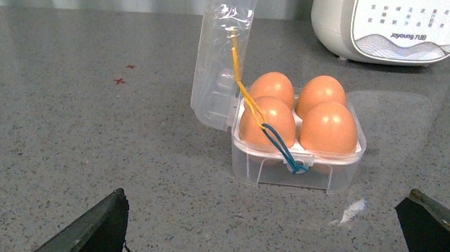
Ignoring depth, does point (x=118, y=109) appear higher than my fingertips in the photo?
Yes
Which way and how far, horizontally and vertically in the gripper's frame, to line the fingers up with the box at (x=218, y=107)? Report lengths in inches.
0.8 inches left, then 1.4 inches down
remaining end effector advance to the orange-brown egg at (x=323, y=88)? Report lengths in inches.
6.8 inches
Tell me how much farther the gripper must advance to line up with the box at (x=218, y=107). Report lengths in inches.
5.4 inches
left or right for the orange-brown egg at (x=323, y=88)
Right
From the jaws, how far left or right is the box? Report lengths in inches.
0.8 inches left
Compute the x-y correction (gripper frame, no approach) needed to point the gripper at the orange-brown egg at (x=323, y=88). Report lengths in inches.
2.5 inches right, then 1.4 inches down
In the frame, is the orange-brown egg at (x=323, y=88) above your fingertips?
Yes
